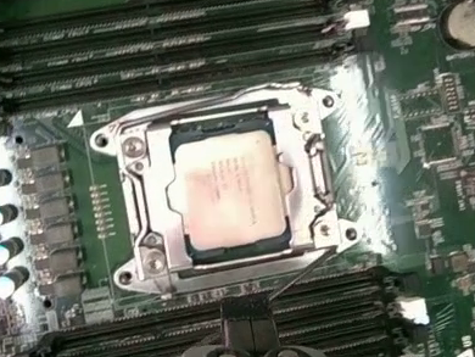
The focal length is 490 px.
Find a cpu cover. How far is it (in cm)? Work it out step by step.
Pixel: (312, 160)
Edge pixels: (127, 206), (327, 170)
Apparent size = √((327 − 127)² + (206 − 170)²) = 203 px
Real size ≈ 8.2 cm
Distance from the camera = focal length × real size ÷ apparent size = 490 × 8.2 ÷ 203 = 19.8 cm
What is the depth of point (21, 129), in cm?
19.2
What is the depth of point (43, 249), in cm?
19.0
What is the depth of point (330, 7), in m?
0.196
